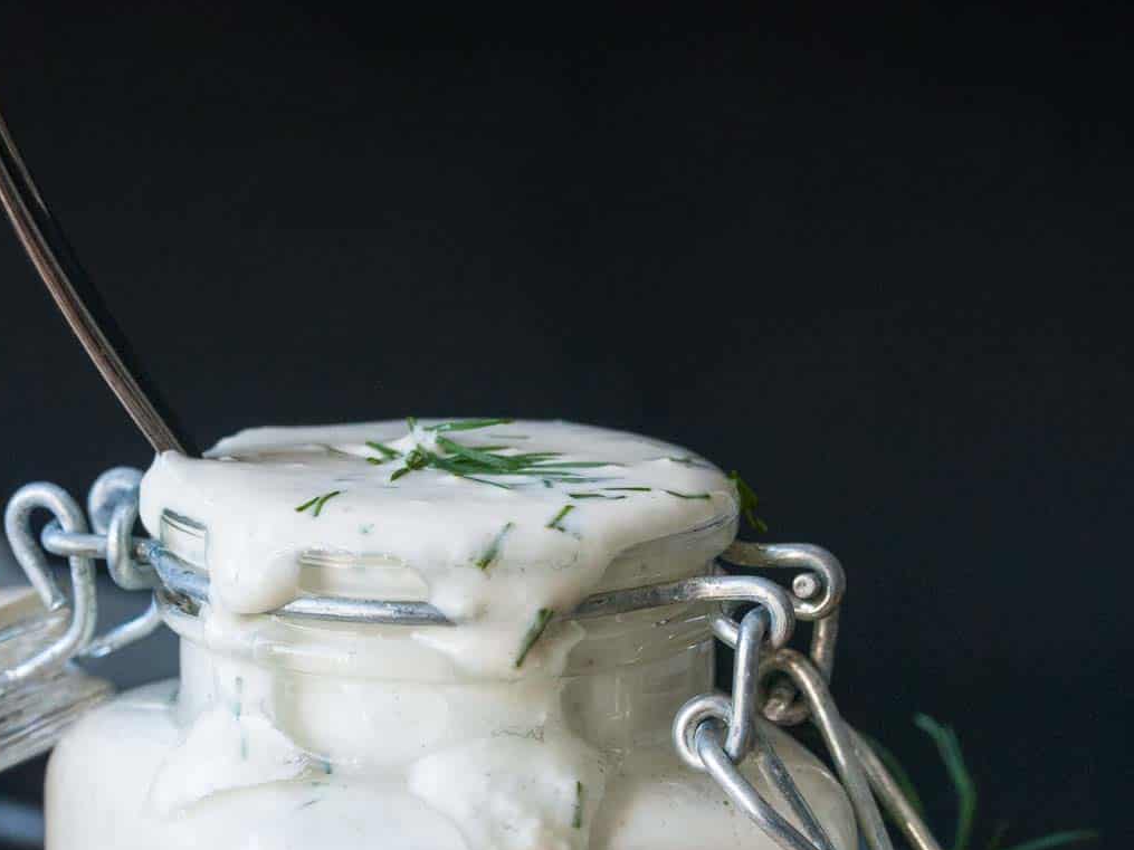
Compute the depth of the metal wire bail at (847,753) in camera coordinates. I need it in millimetres.

approximately 276 millimetres

